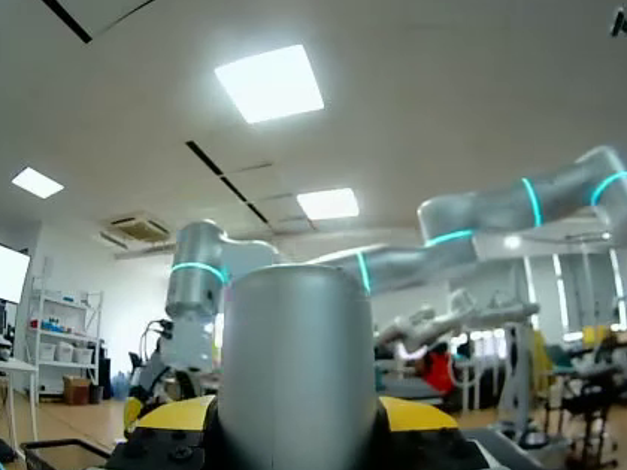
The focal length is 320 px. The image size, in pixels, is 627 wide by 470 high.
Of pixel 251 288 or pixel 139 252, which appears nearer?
pixel 251 288

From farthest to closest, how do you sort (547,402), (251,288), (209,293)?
(547,402) → (209,293) → (251,288)

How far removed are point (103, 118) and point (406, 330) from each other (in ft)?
8.81

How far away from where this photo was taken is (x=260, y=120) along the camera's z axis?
233.7 cm

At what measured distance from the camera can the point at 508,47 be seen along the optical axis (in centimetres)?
150.6

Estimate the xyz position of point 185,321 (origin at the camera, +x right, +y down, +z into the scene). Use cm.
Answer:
(-20.3, 13.5, 46.1)

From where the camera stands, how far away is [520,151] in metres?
2.49

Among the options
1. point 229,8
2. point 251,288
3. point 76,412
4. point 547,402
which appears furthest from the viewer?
point 76,412

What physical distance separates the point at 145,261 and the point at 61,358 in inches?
96.65

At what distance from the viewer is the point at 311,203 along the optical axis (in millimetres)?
3568

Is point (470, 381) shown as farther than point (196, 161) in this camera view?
Yes

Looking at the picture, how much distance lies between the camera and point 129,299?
5.02m

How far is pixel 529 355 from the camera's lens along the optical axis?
1728 millimetres

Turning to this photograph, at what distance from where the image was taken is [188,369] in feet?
1.39

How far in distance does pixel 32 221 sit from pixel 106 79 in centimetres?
355.0

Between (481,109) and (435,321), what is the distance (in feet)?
5.61

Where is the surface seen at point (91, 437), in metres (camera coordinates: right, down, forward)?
(-2.085, 1.849, 1.952)

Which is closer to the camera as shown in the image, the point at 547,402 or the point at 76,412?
the point at 547,402

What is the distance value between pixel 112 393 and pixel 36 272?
7.557 ft

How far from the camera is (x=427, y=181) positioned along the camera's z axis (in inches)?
123.55

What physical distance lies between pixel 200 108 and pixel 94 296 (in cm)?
400.1

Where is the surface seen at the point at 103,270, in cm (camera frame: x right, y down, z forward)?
(-363.2, 54.4, 460.0)

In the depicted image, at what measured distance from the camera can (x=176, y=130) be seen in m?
2.33
